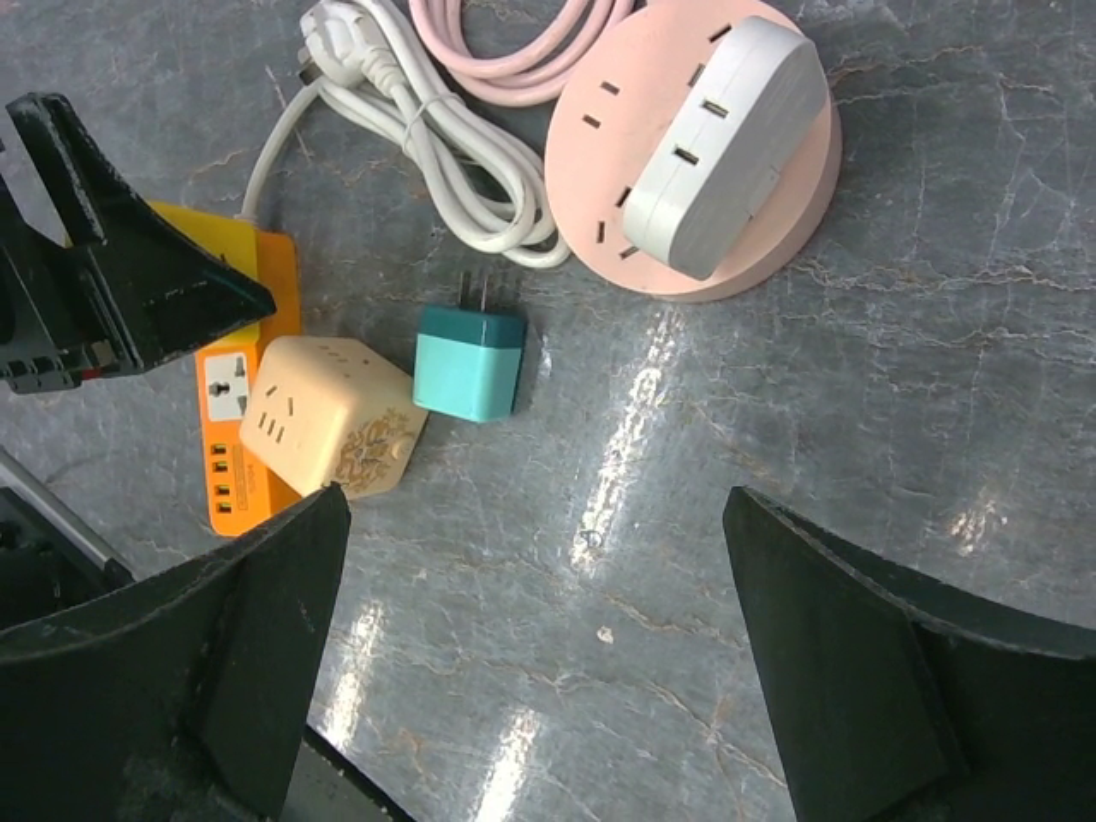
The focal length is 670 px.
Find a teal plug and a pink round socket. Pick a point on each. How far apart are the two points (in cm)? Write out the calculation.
Teal plug: at (470, 362), depth ≈ 27.6 cm
Pink round socket: at (625, 129), depth ≈ 23.4 cm
Gap in the image plane ≈ 9.8 cm
Depth gap = 27.6 − 23.4 = 4.2 cm
Straight-line distance = √(gap in the image plane² + depth gap²) = √(9.8² + 4.2²) = 10.7 cm
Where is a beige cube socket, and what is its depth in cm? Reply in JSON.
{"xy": [324, 420], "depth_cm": 27.5}
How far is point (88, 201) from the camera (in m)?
0.237
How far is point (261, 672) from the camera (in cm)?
10.7
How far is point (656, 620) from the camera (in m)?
0.272
